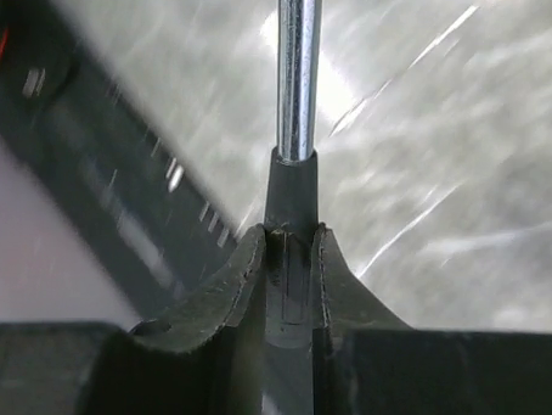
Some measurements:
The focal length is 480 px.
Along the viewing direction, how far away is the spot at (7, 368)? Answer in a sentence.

The spot at (7, 368) is at a depth of 0.034 meters.

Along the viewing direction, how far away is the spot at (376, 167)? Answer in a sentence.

The spot at (376, 167) is at a depth of 0.307 meters.

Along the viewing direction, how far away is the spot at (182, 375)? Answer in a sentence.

The spot at (182, 375) is at a depth of 0.050 meters.

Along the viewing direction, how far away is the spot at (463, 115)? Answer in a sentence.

The spot at (463, 115) is at a depth of 0.277 meters.

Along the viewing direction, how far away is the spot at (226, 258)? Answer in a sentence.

The spot at (226, 258) is at a depth of 0.371 meters.

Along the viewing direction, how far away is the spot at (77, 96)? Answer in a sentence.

The spot at (77, 96) is at a depth of 0.388 meters.

